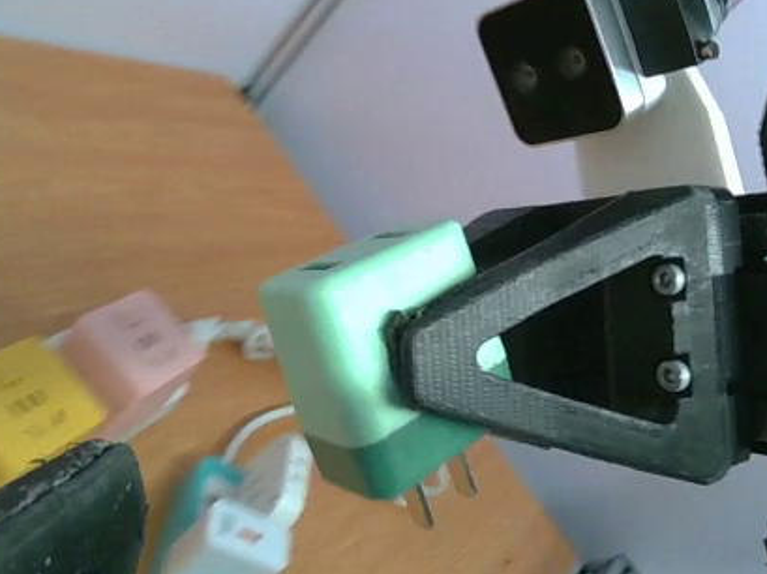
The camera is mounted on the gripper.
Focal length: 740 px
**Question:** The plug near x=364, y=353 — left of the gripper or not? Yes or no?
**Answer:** yes

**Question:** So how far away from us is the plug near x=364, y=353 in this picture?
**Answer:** Looks like 13.1 cm.

